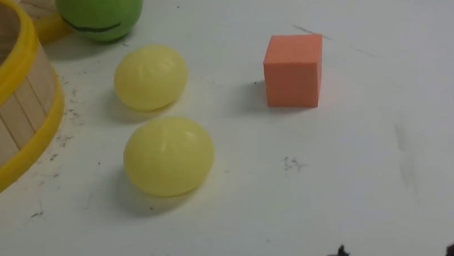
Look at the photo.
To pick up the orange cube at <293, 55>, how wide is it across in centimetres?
Best guess: 3.5 centimetres.
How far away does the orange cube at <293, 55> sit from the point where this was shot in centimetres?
The camera is 32.1 centimetres from the orange cube at <293, 55>.
